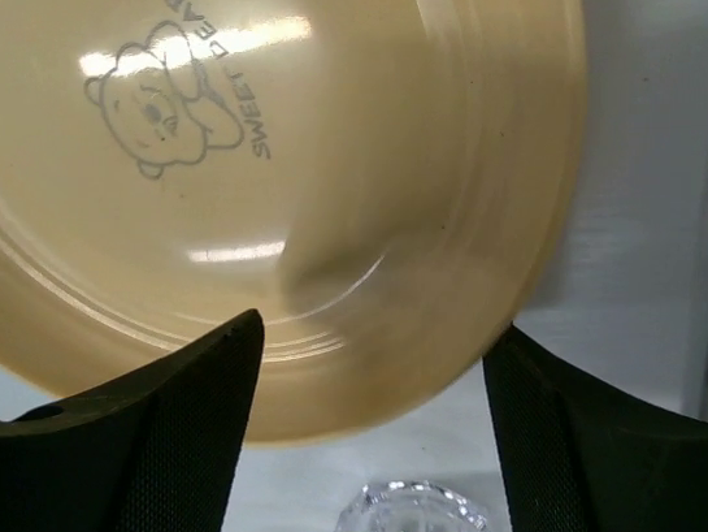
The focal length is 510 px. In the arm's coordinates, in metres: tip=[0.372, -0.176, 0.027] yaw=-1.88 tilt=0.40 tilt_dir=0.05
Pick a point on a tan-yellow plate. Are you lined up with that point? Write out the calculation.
Tan-yellow plate: pixel (317, 137)
Spot straight below the gripper: (374, 310)
Gap right in the image ≈ -0.015 m
Gap up in the image ≈ 0.052 m
Image right, in the arm's axes = (cos(yaw), sin(yaw)) = (cos(-1.88), sin(-1.88)) = (-0.304, -0.953)
Image up, in the arm's axes = (-sin(yaw), cos(yaw)) = (0.953, -0.304)
Move = gap right × image right + gap up × image up = -0.015 × (-0.304, -0.953) + 0.052 × (0.953, -0.304) = (0.054, -0.002) m
Goal = tip + move = (0.372, -0.176) + (0.054, -0.002) = (0.426, -0.178) m
Length of the move = √(0.054² + (-0.002)²) = 0.054 m
Lined up (within 0.02 m)? 0.054 ≥ 0.02, so no
